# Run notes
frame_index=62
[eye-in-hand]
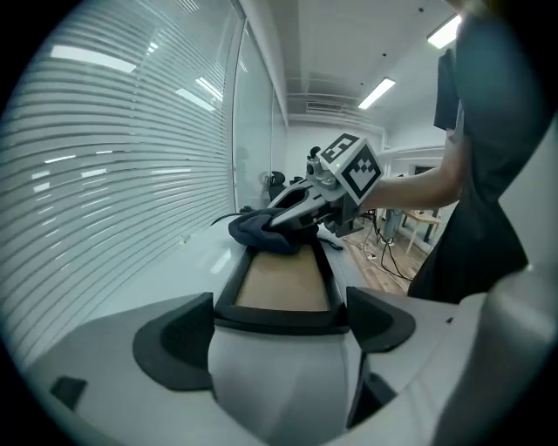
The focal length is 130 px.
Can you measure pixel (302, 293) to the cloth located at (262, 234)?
around 0.100 m

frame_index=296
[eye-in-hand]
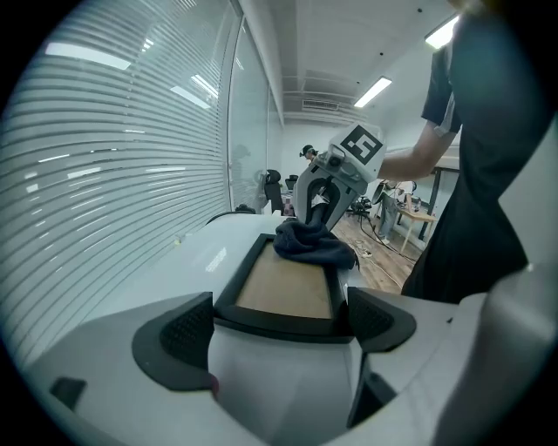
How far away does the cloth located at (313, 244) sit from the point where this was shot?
around 0.173 m

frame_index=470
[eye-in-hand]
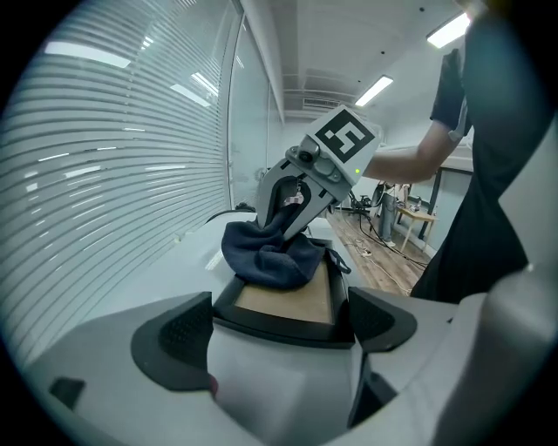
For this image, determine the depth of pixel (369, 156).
around 0.121 m

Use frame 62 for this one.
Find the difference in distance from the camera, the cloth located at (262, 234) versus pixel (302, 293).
around 0.078 m

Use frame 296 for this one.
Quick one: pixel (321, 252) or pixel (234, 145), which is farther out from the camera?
pixel (234, 145)

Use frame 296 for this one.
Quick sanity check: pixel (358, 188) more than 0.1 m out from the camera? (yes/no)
yes

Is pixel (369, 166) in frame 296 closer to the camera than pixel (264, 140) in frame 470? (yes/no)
yes

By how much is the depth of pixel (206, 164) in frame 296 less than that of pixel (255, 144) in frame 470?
0.519 m

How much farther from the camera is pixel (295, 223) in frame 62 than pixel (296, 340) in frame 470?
0.116 m

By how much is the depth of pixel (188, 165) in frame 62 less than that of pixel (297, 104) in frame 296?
1.817 m

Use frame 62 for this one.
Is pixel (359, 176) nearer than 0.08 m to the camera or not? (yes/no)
no

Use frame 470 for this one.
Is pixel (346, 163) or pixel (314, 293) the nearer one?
pixel (314, 293)

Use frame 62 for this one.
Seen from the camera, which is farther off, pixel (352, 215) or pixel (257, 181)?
pixel (257, 181)

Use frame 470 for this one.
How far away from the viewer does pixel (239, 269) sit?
around 0.135 m

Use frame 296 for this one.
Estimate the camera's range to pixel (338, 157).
around 0.173 m

